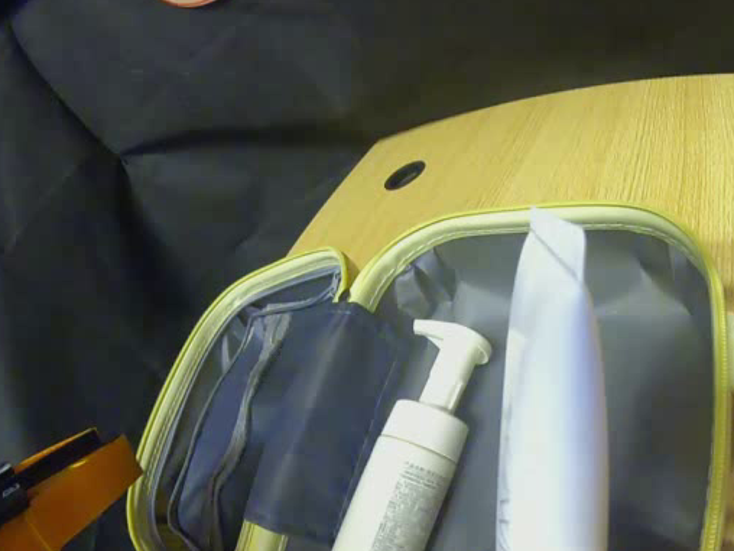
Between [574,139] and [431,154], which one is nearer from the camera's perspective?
[574,139]

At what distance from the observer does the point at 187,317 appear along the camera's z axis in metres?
0.746

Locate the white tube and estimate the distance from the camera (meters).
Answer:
(554, 437), 0.099 meters

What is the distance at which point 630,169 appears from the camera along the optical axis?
12.11 inches

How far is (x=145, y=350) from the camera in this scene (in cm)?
67.3

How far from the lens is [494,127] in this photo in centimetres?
46.4

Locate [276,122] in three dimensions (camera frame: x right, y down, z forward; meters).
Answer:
(-0.139, -0.237, 0.607)

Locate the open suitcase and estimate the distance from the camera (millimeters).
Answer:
(711, 307), 136 millimeters

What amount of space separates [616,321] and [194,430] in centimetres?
34.0

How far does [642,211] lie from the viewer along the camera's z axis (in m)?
0.180

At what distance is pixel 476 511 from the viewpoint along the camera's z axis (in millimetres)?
203

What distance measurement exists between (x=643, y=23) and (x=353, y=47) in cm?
28.8

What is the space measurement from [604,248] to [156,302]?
695 millimetres

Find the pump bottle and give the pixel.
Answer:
(400, 503)

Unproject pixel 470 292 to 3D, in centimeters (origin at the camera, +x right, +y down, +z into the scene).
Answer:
(6.8, 1.3, 30.4)

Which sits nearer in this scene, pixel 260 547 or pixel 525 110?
pixel 260 547

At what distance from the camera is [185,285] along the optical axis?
2.500 ft

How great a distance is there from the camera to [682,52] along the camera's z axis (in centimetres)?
31.6

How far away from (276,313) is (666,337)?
0.995ft

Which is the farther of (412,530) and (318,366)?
(318,366)
